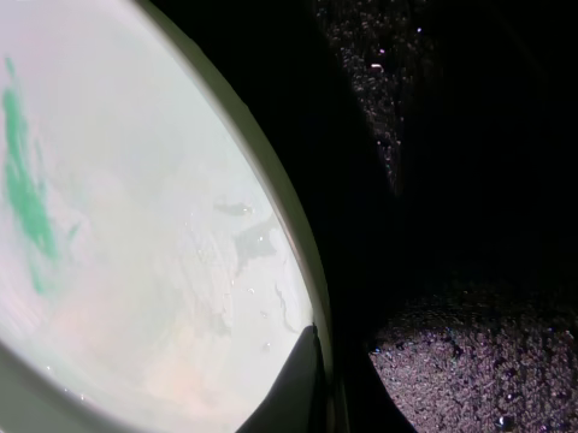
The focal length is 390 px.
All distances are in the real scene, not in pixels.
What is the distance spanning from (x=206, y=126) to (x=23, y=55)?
0.062m

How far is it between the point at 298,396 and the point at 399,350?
4.3cm

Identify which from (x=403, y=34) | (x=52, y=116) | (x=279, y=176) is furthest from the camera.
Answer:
(x=52, y=116)

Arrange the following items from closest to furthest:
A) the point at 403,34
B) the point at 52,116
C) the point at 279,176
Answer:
the point at 403,34 < the point at 279,176 < the point at 52,116

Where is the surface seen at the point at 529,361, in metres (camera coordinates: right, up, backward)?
(0.053, -0.032, -0.082)

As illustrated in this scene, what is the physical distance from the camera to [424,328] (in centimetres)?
9.0

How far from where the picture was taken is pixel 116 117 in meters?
0.107

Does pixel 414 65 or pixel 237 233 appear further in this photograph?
pixel 237 233

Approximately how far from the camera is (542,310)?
0.249 ft

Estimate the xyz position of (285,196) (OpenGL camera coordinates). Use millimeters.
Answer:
(0, 5, -90)

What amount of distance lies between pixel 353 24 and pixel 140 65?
0.054 m

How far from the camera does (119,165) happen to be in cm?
11.4

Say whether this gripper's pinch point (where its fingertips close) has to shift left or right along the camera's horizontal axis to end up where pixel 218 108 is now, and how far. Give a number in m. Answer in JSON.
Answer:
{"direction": "left", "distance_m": 0.024}

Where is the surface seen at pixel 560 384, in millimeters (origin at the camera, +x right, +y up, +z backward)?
(60, -37, -81)

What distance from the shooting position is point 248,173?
93mm

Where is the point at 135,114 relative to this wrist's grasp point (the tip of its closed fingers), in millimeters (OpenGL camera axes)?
(-47, 61, -9)

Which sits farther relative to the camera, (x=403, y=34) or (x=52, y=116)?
(x=52, y=116)

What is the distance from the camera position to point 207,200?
4.06 inches

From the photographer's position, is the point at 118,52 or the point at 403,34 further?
the point at 118,52

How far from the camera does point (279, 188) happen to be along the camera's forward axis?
9.0 centimetres

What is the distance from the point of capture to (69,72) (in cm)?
10.9

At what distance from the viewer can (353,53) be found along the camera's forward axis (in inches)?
2.80

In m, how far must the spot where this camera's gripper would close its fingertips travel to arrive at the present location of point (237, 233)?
0.038

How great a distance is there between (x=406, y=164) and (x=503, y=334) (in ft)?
0.145

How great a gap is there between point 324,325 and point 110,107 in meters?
0.079

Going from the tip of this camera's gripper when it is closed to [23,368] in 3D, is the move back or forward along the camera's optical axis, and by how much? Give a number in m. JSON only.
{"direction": "forward", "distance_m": 0.098}

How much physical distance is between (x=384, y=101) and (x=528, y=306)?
0.169ft
